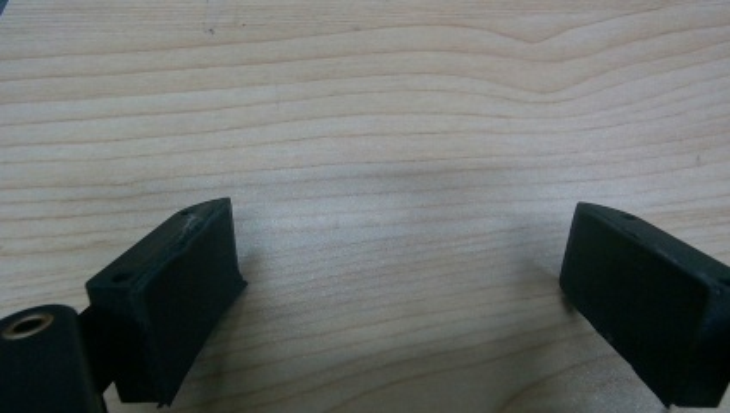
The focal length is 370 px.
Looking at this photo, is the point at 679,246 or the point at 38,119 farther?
the point at 38,119

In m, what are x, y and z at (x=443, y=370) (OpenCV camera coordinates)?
(0.019, 0.039, 0.088)

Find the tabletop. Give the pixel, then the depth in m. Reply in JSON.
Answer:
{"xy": [362, 110], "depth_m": 0.121}

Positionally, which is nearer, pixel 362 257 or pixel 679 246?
pixel 679 246

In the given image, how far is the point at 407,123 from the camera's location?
119 mm

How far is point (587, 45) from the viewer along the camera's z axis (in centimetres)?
13.6

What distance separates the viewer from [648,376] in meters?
0.06

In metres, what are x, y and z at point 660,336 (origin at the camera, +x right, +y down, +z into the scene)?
(0.049, 0.021, 0.061)

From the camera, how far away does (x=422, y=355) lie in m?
0.09

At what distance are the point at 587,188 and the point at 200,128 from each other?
120 mm

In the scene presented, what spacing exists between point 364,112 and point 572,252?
7.2cm

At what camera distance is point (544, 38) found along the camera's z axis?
0.14 meters

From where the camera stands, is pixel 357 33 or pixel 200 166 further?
pixel 357 33

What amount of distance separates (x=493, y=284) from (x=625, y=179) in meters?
0.06

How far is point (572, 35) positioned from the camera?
138 millimetres

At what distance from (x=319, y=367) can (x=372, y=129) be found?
0.07m

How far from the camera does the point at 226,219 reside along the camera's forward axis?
82 mm

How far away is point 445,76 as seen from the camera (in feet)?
0.42
